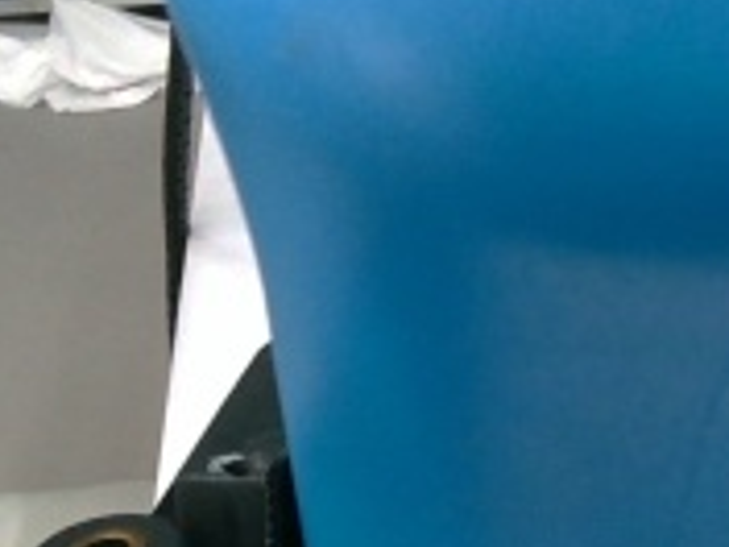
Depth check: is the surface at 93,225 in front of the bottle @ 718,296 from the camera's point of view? No
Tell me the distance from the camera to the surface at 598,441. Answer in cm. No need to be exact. The depth is 5 centimetres.
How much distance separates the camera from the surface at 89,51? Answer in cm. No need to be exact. 194 centimetres from the camera.
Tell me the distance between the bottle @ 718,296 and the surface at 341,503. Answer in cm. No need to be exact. Best guess: 3 centimetres.
